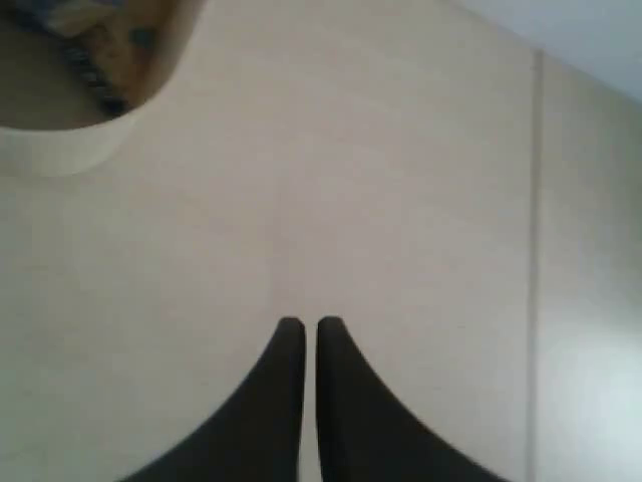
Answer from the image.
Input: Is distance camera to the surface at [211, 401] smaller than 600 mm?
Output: Yes
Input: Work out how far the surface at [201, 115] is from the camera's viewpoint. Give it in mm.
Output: Somewhere near 330 mm.
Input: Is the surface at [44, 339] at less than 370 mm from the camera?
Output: Yes
